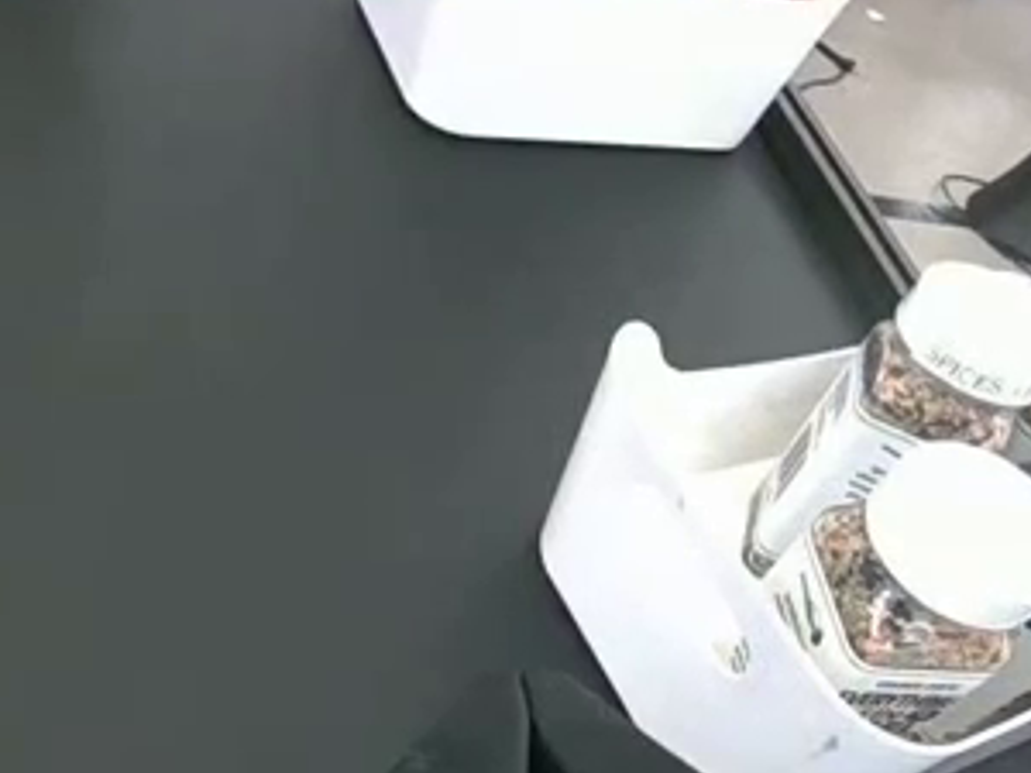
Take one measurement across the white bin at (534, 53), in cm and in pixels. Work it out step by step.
Real span: about 20.1 cm
Edge pixels: (359, 3), (789, 77)
Apparent span = sqrt((789 - 359)^2 + (77 - 3)^2) = 436 px
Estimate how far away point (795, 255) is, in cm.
50.6
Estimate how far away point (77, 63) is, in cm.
44.4
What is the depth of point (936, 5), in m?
2.902
